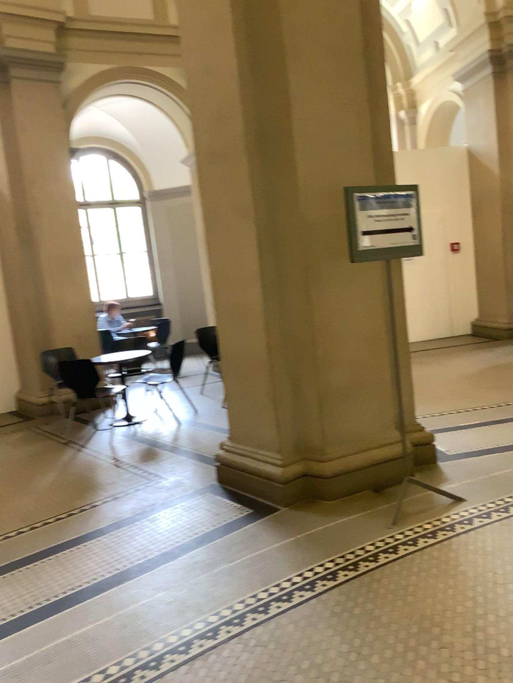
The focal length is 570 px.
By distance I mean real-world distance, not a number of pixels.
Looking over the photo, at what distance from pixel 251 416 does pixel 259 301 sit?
0.76 metres

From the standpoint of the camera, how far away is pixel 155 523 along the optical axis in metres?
3.41

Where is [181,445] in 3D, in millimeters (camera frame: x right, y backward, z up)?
(-649, -4883, -908)

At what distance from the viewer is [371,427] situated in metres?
3.70

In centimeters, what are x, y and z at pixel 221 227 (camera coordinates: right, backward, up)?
(-23, -360, 71)

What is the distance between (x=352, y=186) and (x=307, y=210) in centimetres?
36

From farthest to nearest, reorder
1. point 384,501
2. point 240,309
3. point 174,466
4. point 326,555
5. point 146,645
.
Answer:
point 174,466, point 240,309, point 384,501, point 326,555, point 146,645

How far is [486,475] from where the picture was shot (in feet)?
11.7

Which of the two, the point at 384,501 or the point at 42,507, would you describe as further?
the point at 42,507

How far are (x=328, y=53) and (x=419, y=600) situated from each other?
2.98m

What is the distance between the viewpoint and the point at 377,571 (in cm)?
261

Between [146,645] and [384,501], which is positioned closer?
[146,645]

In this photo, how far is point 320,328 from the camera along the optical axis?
139 inches

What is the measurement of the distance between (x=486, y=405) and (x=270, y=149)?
2.96 metres

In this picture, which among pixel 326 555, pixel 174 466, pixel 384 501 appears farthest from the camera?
pixel 174 466

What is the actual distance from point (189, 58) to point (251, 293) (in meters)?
1.48

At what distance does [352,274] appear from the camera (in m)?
3.59

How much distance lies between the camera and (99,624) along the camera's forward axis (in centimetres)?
244

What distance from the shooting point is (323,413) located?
3.57 metres

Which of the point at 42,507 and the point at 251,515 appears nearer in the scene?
the point at 251,515

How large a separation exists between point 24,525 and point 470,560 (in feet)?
8.55

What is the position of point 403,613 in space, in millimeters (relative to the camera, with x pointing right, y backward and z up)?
(582, -2277, -1095)

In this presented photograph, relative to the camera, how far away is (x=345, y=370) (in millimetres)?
3594
